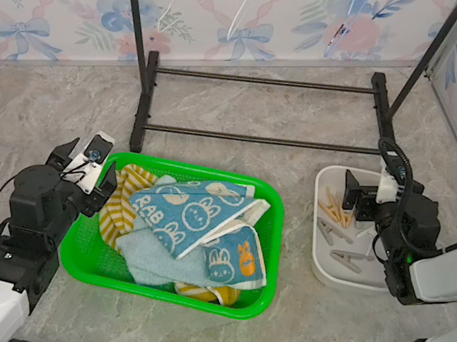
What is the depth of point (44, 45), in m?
1.23
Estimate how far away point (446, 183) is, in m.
1.01
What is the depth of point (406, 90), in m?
1.01
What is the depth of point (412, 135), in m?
1.09
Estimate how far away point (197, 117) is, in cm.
112.6
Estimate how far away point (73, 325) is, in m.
0.83
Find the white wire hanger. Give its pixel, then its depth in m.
(256, 39), 1.218 m
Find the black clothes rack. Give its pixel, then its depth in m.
(141, 129), 1.084 m
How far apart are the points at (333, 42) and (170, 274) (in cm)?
75.7
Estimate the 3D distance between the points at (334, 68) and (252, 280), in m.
0.66
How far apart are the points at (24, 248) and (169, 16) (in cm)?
72.1
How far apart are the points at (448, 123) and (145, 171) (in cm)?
79.2
